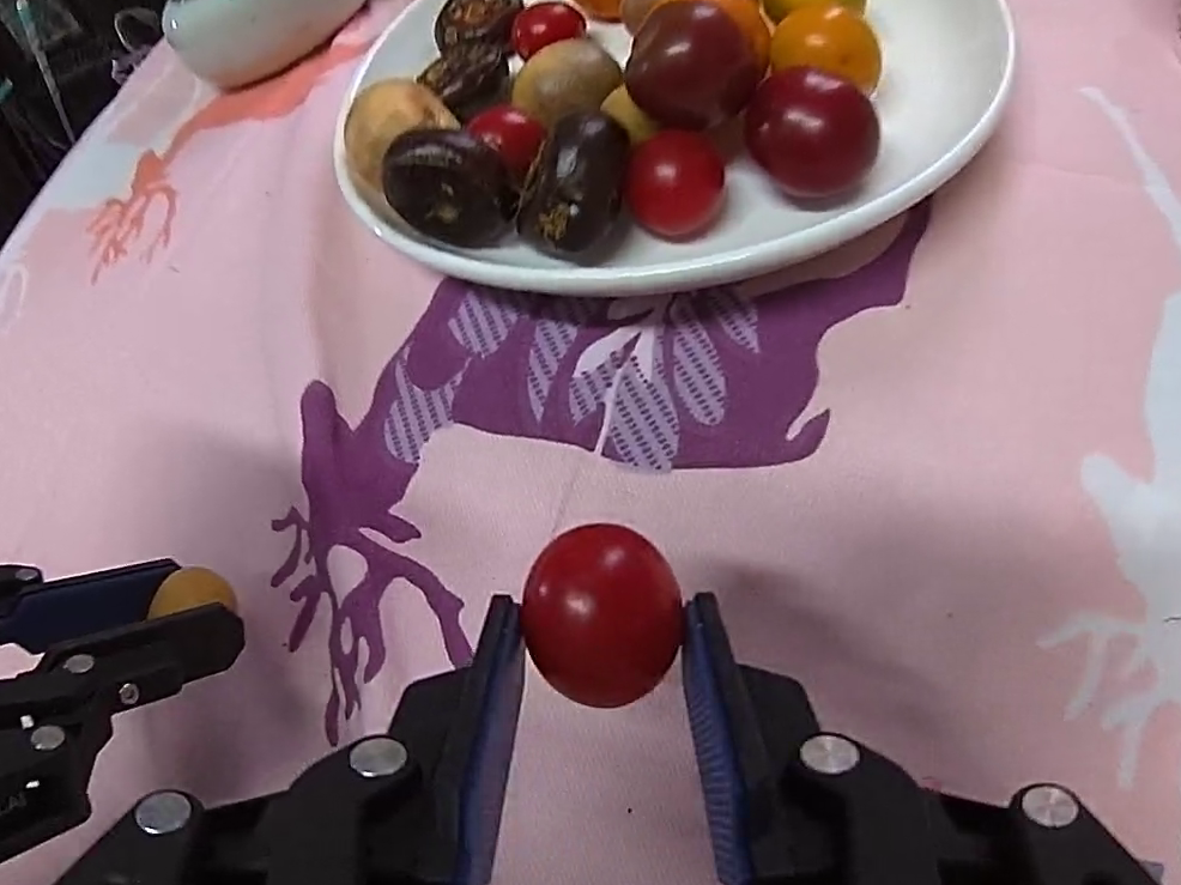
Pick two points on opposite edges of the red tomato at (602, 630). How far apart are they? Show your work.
True size ≈ 3.1 cm
Edges: (602, 525), (602, 707)
Apparent size = 707 - 525 = 182 px
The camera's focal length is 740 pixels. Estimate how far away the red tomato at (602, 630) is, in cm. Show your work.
Distance = focal length · true size / apparent size = 740 · 3.1 / 182 = 12.6 cm
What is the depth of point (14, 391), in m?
0.30
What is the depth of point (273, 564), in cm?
21.6
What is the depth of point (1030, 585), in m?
0.15
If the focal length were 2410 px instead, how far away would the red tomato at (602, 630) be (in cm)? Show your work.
Distance = focal length · true size / apparent size = 2410 · 3.1 / 182 = 41.0 cm
